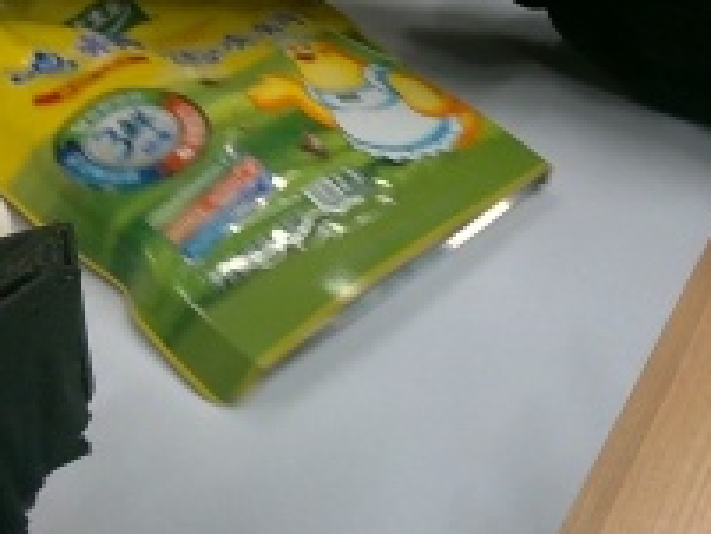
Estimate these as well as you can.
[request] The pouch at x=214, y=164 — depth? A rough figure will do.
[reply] 8in.
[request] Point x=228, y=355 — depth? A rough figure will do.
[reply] 7in.
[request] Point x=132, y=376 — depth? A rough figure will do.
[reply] 7in.
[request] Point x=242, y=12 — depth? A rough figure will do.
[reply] 11in.
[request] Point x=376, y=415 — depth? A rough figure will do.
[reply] 7in.
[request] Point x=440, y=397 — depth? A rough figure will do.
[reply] 8in.
